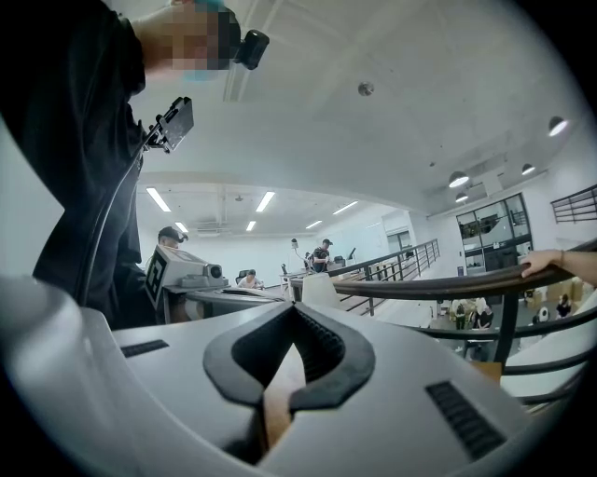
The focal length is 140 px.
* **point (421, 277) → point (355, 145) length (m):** 3.88
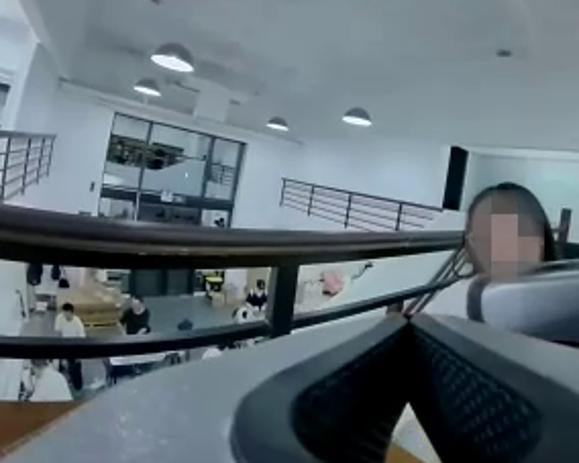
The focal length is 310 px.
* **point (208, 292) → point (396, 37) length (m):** 7.85
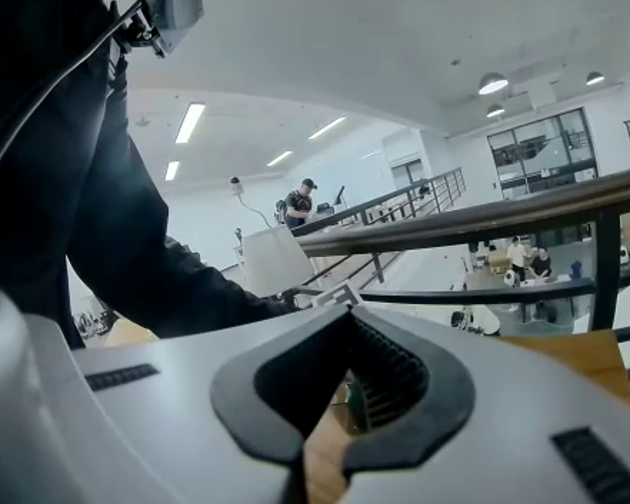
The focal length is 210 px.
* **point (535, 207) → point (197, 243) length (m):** 6.62
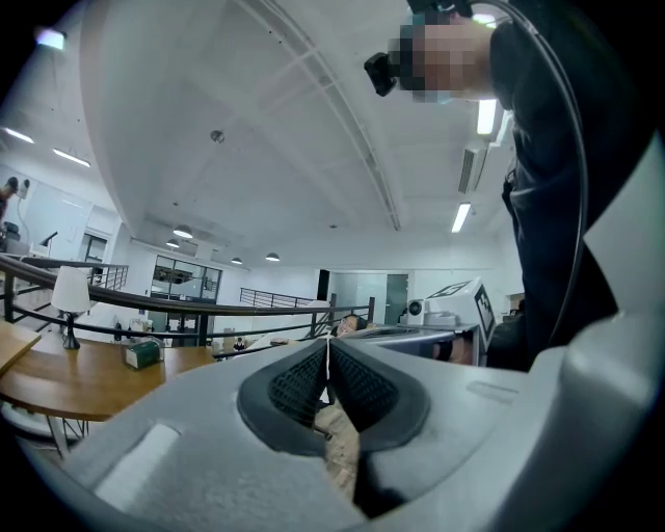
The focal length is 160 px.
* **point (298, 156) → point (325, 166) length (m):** 0.57
